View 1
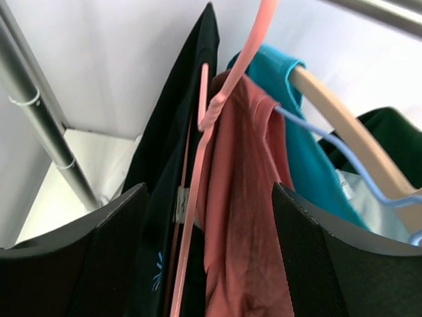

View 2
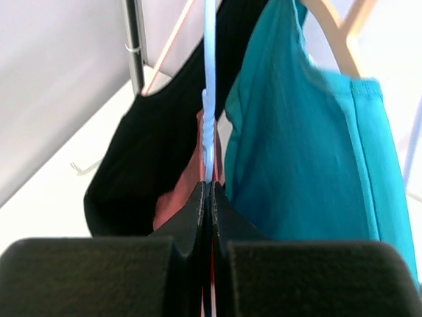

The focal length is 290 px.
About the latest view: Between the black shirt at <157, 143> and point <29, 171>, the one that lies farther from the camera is point <29, 171>.
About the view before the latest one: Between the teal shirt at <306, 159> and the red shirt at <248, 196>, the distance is four inches.
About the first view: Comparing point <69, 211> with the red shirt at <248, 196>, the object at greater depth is point <69, 211>.
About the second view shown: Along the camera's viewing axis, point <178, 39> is twenty-five inches out.
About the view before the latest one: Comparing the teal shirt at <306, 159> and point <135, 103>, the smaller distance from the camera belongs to the teal shirt at <306, 159>.
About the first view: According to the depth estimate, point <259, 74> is eleven inches from the camera.
